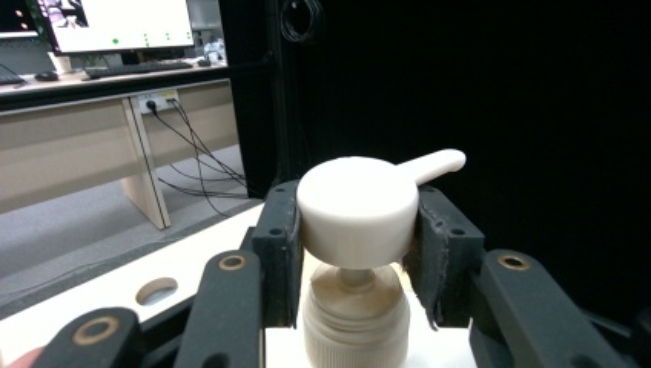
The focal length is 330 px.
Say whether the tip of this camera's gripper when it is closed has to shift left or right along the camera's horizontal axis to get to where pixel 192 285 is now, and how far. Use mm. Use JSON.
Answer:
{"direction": "left", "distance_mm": 179}

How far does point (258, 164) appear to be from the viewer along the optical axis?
152.4cm

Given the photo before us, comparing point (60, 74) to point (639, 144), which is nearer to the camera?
point (639, 144)

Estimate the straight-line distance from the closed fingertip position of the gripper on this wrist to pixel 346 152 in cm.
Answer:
121.1

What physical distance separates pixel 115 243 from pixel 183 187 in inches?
19.55

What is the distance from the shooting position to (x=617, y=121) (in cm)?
65.5

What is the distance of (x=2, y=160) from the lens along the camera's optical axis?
1.155 m

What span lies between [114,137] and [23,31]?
608 mm

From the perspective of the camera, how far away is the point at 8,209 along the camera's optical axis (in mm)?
1211

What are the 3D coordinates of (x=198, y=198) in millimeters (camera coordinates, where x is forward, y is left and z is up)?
(1949, 742, -83)

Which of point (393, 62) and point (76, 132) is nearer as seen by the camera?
point (393, 62)

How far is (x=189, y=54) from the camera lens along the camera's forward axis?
1874 millimetres

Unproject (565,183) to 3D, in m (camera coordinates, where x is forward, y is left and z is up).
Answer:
(0.756, -0.549, 0.003)

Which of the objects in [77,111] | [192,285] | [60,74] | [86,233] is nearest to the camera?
[192,285]

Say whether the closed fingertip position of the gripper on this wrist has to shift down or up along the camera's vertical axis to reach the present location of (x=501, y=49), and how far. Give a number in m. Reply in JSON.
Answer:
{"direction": "up", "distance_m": 0.324}

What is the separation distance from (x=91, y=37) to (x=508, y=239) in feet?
6.148

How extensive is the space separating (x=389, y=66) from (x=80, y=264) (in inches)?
59.76

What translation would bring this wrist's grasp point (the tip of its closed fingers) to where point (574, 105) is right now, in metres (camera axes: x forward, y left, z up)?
(0.585, -0.517, 0.175)

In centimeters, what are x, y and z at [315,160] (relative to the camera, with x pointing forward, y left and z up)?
(147.9, 4.5, 10.7)

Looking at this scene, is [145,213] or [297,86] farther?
[145,213]

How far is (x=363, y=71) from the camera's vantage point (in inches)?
44.06

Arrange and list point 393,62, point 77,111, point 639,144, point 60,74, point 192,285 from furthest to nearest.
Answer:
point 60,74 > point 77,111 > point 393,62 > point 639,144 > point 192,285

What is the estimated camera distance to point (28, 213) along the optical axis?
1.831 meters

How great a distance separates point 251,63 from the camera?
1253mm

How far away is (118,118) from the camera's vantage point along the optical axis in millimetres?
1384

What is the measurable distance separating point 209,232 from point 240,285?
0.502 m

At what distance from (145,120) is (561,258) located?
158.9 cm
